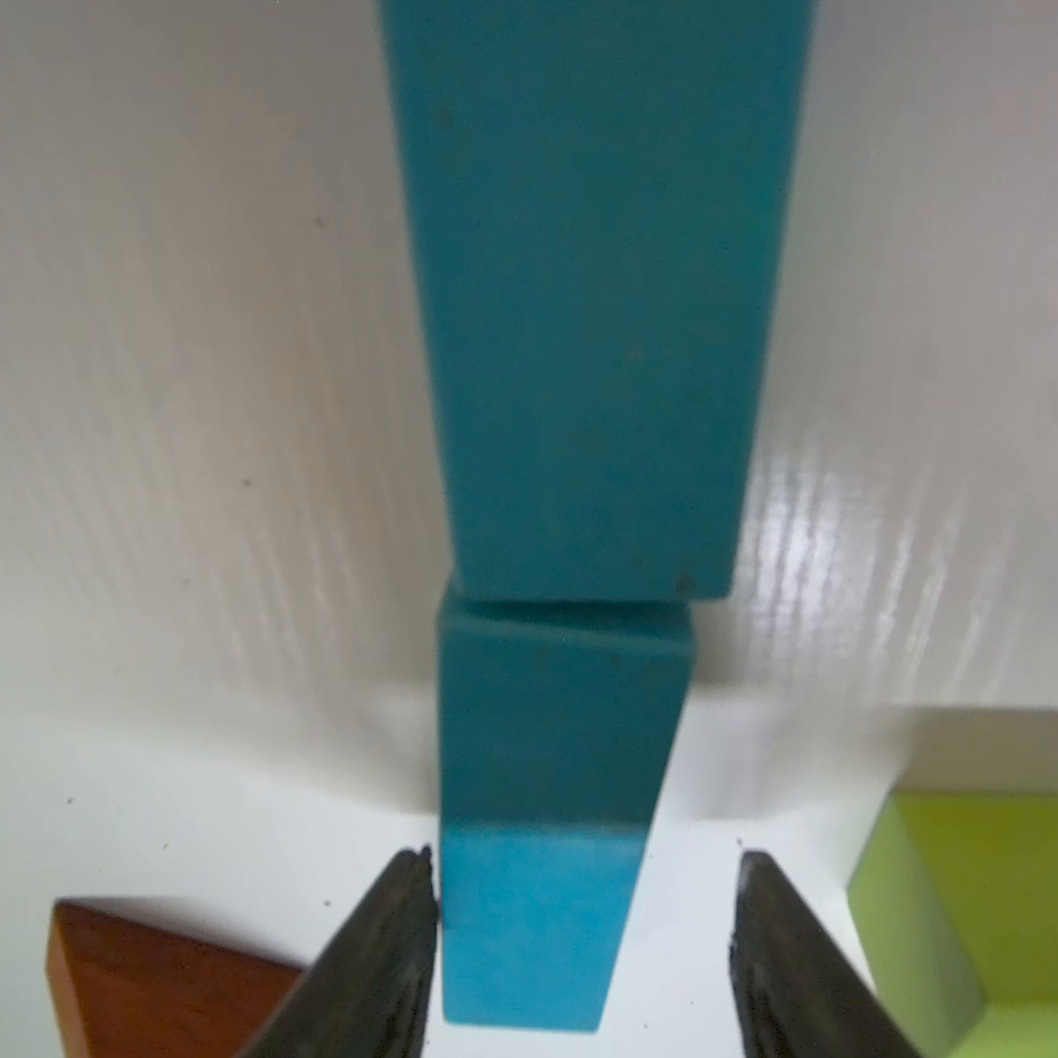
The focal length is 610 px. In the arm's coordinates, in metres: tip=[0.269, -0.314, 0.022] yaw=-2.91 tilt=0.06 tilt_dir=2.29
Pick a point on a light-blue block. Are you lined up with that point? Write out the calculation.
Light-blue block: at (534, 883)
Spot straight below the gripper: (584, 882)
Offset right in the picture: about -0.008 m
Offset up in the picture: about 0.011 m
Picture right, in the arm's axes = (cos(yaw), sin(yaw)) = (cos(-2.91), sin(-2.91)) = (-0.973, -0.230)
Picture up, in the arm's axes = (-sin(yaw), cos(yaw)) = (0.230, -0.973)
Move = offset right * picture right + offset up * picture up = -0.008 * (-0.973, -0.230) + 0.011 * (0.230, -0.973) = (0.010, -0.009) m
Target = tip + move = (0.269, -0.314) + (0.010, -0.009) = (0.279, -0.323) m
Length of the move = sqrt(0.010^2 + (-0.009)^2) = 0.013 m
Lined up (within 0.02 m)? 0.013 < 0.02, so yes
